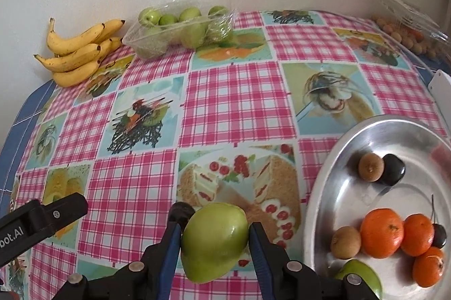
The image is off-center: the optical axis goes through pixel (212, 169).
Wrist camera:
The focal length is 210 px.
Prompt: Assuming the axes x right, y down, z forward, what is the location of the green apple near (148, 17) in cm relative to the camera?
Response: (-11.6, -28.9, 28.4)

